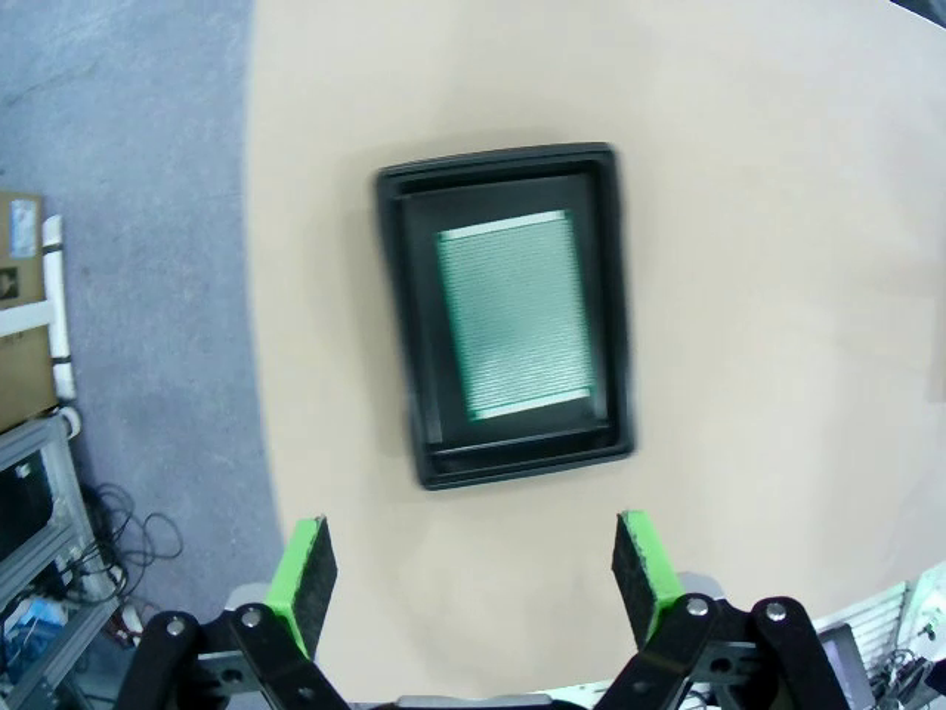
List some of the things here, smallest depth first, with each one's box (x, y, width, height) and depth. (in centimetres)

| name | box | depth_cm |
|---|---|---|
| black plastic tray | [377, 143, 257, 347] | 30.7 |
| green ridged rectangular sheet | [438, 210, 156, 210] | 32.7 |
| cardboard box | [0, 191, 56, 241] | 103.0 |
| metal frame | [0, 416, 118, 294] | 107.3 |
| white pipe | [43, 216, 32, 185] | 115.4 |
| black cable | [62, 484, 121, 121] | 129.1 |

